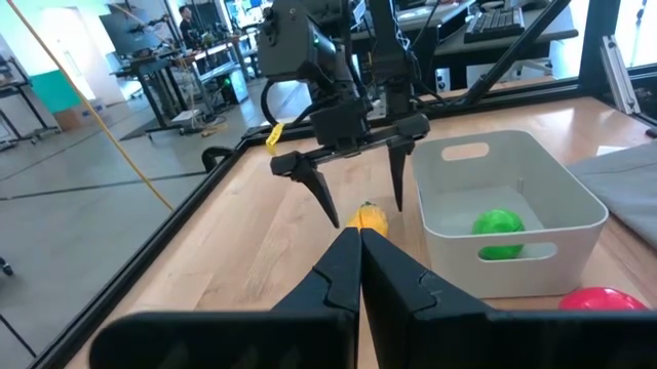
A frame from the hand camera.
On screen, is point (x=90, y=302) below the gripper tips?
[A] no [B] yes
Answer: [B]
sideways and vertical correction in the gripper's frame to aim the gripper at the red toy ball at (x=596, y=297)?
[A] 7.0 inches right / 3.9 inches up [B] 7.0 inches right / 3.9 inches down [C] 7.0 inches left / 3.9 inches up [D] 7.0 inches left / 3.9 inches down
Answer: [B]
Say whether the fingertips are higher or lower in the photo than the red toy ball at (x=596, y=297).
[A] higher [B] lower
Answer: [A]
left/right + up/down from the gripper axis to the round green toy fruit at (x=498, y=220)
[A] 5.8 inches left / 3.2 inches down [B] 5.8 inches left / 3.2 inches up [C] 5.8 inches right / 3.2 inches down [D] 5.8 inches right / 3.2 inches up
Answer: [C]
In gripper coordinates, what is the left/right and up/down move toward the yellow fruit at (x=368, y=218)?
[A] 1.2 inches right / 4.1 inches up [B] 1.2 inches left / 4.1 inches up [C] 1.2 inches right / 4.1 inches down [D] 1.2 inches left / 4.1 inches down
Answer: [C]
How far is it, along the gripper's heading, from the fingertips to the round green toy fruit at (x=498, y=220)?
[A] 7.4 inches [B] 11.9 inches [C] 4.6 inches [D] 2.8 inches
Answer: [A]
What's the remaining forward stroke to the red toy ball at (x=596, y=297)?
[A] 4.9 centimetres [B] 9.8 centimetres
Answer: [B]
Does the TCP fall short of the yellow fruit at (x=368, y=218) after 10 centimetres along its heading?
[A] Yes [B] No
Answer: [A]
